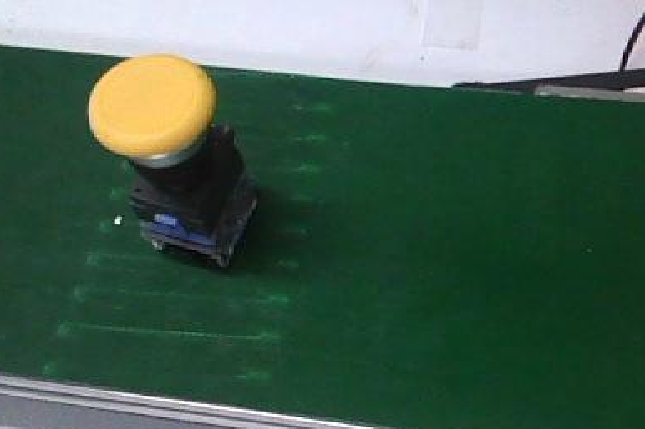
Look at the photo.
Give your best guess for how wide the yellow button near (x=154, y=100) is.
3.7 centimetres.
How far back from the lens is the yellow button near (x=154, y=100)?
24.6 centimetres.
